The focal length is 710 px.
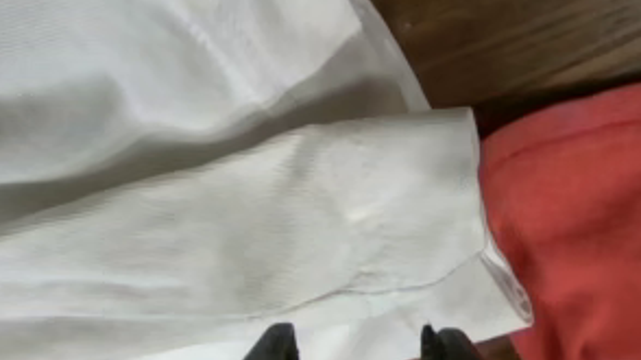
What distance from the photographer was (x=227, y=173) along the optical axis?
5.14 inches

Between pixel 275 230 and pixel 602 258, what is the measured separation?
86 mm

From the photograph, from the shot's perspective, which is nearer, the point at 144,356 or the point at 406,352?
the point at 144,356

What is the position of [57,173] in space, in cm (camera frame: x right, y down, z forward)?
(-4.7, -0.2, 13.2)

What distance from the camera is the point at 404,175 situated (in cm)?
12.4

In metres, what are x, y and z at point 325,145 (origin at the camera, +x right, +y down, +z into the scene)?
(0.001, -0.006, 0.124)

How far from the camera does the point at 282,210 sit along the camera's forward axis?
0.13 meters

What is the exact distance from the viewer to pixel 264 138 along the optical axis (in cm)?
13.3

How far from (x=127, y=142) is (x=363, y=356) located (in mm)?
84

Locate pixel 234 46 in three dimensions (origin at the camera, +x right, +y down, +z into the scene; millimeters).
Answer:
(-14, -23, 120)

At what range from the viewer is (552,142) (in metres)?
0.15

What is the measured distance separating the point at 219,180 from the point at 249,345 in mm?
52

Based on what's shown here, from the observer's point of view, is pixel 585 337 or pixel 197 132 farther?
pixel 585 337

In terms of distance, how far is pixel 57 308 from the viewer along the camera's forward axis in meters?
0.14

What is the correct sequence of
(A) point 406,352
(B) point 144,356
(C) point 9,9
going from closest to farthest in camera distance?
(C) point 9,9
(B) point 144,356
(A) point 406,352

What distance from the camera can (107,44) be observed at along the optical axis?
0.12 m

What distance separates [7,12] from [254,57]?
0.04m

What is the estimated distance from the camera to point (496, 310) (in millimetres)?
178

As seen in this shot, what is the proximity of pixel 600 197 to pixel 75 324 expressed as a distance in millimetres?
117

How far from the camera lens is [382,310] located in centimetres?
14.8

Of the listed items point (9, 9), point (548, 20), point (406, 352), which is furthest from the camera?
point (406, 352)
